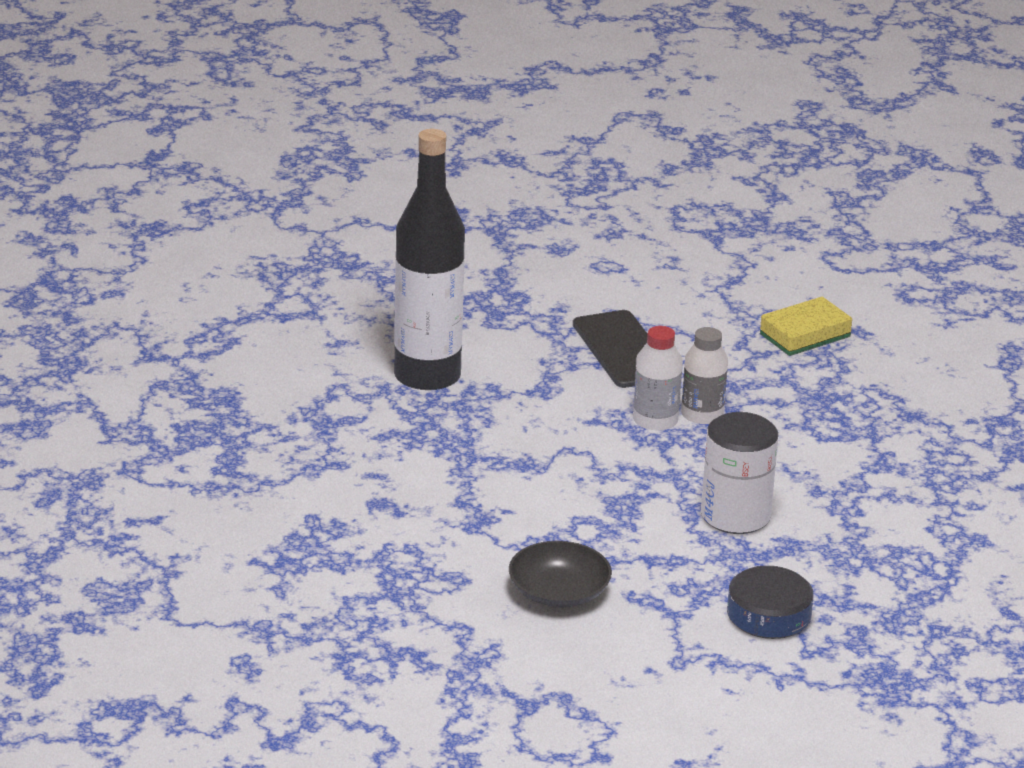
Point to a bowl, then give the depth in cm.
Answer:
(560,573), 306.5 cm

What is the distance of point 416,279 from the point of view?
10.798 ft

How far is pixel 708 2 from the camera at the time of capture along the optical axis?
4.273 meters

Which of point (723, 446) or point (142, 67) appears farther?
point (142, 67)

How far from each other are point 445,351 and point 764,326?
1.284 feet

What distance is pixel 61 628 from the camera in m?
2.965

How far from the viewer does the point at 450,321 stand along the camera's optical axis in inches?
130.98

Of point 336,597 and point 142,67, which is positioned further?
point 142,67

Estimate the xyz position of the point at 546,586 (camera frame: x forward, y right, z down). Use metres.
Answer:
(3.045, 0.035, 0.205)

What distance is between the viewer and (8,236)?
11.912 ft

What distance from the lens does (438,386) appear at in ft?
11.036

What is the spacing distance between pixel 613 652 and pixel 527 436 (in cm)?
39.7

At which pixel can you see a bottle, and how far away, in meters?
(704, 377), 3.291 meters

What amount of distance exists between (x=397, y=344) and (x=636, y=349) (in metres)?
0.283

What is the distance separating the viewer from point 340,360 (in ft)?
11.194

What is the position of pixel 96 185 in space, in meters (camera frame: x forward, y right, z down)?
(3.748, -0.519, -0.248)

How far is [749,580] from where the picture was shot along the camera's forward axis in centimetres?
301.2

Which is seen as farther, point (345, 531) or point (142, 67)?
point (142, 67)

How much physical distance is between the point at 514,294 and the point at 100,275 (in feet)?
1.612
